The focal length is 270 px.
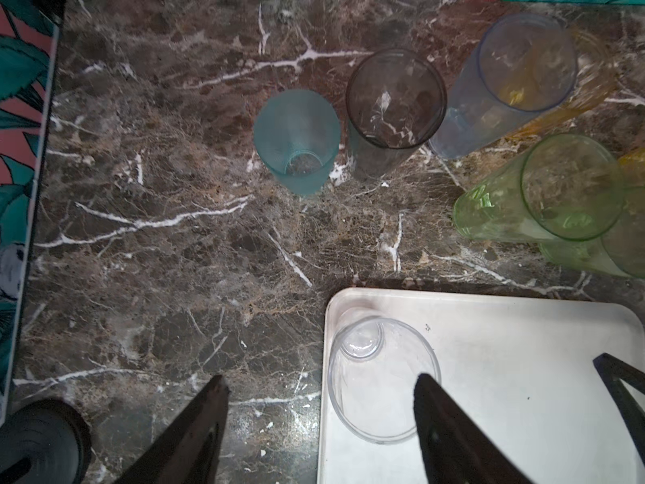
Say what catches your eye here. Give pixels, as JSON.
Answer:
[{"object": "teal glass", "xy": [297, 138]}]

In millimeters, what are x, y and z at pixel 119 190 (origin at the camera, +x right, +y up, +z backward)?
(-270, 64, -356)

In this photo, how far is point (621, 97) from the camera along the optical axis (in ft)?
1.20

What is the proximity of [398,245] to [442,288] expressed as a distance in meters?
0.07

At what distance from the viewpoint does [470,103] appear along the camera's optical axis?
0.25 m

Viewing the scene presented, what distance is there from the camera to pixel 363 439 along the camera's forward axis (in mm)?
330

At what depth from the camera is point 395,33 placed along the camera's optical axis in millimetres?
374

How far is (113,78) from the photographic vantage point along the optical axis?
367mm

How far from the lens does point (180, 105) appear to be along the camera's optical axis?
0.36 m

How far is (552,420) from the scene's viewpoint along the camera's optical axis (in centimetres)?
33.3

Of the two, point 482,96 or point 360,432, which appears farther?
point 360,432

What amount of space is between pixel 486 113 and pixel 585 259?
7.13 inches

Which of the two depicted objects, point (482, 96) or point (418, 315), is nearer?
point (482, 96)

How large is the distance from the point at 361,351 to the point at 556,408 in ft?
0.79

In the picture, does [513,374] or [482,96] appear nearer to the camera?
[482,96]

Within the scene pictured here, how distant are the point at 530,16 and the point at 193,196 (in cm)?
39.1

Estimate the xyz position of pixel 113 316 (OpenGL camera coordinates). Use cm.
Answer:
(-26.7, -8.8, -34.4)

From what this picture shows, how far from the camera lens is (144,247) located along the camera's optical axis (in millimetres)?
350
